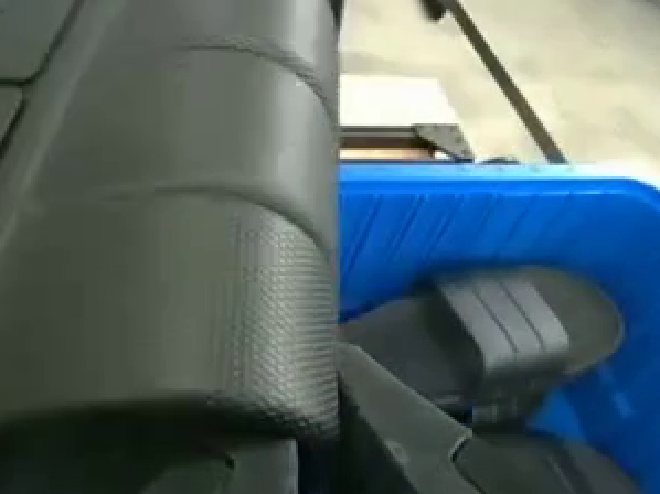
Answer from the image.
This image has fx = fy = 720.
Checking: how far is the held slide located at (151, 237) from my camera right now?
89 mm
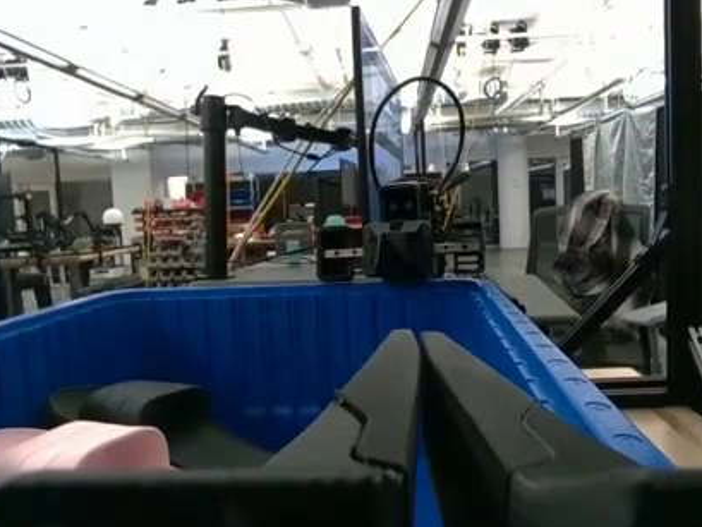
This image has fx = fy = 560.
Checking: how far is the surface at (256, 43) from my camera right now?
4899 mm
